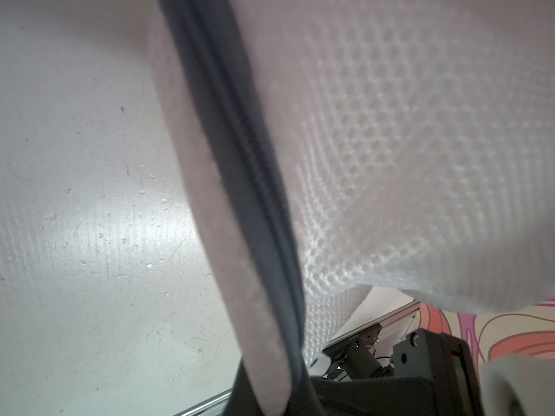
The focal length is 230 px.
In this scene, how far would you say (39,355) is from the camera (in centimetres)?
17.5

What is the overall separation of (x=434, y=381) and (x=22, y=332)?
267 millimetres

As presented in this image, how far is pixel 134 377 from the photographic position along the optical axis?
0.234m

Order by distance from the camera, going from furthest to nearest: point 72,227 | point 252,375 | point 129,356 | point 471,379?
point 129,356 > point 72,227 > point 471,379 > point 252,375

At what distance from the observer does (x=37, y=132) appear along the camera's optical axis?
0.124 meters

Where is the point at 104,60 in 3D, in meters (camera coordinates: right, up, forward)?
(-0.097, 0.077, 0.126)

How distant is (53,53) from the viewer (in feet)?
0.377

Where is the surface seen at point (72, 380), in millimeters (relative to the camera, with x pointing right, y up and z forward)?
(-178, -140, 199)

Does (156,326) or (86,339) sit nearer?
(86,339)

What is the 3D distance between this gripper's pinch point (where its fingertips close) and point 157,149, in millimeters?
135

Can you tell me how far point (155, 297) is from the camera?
0.209 meters

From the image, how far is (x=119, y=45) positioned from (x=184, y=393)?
1.115ft

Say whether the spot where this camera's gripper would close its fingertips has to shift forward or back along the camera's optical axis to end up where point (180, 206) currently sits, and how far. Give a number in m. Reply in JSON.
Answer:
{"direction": "forward", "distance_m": 0.089}

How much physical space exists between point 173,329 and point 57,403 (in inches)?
4.06

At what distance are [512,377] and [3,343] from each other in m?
0.275

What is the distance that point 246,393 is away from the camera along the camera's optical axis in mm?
62

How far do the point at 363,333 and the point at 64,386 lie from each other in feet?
1.634

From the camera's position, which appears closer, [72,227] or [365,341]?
[72,227]

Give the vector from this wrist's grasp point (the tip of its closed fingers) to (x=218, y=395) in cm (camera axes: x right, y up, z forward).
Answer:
(-8.1, -19.6, 23.0)

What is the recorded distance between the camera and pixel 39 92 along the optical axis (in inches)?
4.65

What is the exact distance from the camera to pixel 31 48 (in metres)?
0.111

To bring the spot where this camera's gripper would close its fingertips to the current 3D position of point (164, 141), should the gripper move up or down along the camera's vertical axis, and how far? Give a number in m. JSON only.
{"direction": "up", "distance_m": 0.092}

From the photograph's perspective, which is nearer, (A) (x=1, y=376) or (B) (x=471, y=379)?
(B) (x=471, y=379)

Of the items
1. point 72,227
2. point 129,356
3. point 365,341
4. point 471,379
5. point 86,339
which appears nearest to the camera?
point 471,379

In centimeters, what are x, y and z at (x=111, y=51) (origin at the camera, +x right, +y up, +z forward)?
(-9.3, 8.2, 12.6)

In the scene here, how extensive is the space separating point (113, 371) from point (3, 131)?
0.208 meters

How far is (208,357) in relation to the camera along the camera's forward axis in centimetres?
28.2
